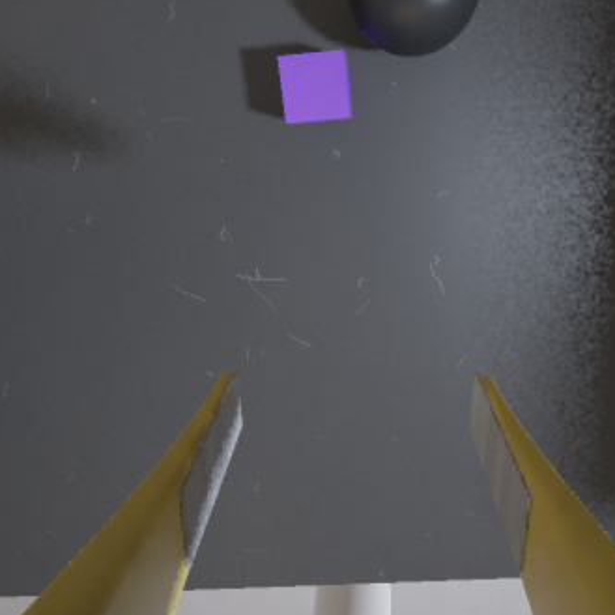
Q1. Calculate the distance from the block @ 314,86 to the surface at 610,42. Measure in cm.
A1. Straight line: 17.0 centimeters.

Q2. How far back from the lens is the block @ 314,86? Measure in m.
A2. I'd say 0.243 meters.

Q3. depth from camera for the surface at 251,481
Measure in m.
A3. About 0.390 meters.

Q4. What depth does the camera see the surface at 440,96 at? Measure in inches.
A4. It's 10.5 inches away.

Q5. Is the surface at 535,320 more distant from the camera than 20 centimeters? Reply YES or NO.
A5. YES

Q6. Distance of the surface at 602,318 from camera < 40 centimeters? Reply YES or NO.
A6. YES

